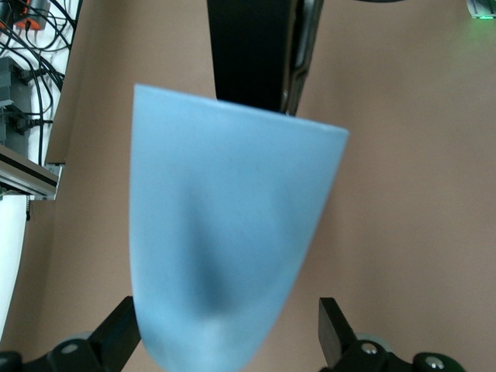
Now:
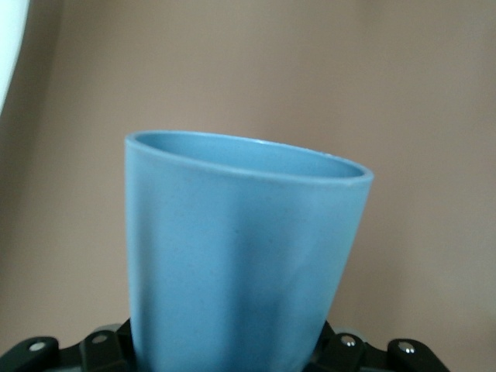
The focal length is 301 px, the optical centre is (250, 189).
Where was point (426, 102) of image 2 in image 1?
[410, 228]
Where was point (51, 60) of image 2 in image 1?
[45, 275]
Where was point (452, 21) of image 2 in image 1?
[411, 142]
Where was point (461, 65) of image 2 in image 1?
[434, 182]
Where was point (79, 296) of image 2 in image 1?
out of view
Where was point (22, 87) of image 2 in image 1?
[21, 308]
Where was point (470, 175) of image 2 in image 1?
[484, 297]
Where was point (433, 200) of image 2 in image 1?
[451, 335]
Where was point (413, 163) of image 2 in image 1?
[415, 297]
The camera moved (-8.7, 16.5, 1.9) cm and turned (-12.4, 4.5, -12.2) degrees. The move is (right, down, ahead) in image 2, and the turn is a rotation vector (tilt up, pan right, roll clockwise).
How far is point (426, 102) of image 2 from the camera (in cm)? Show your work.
In image 1: (410, 228)
Lens distortion: small
Without the rotation = (410, 228) rotated by (12.4, -4.5, 12.2) degrees = (374, 192)
Disparity in y = 192 − 102 = 90 px
Pixels from centre = 192 − 189 = 3 px
Depth = (focal length × move down − pixels from centre × move ahead) ÷ disparity = (301 × 16.5 − 3 × 1.9) ÷ 90 = (4966.5 − 5.7) ÷ 90 = 4960.8 ÷ 90 = 55.1 cm
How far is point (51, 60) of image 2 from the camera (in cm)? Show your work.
In image 1: (45, 275)
Lens distortion: small
Without the rotation = (45, 275) rotated by (12.4, -4.5, 12.2) degrees = (6, 162)
Disparity in y = 162 − 60 = 102 px
Pixels from centre = 162 − 189 = -27 px
Depth = (focal length × move down − pixels from centre × move ahead) ÷ disparity = (301 × 16.5 − (-27) × 1.9) ÷ 102 = (4966.5 − (-51.3)) ÷ 102 = 5017.8 ÷ 102 = 49.2 cm
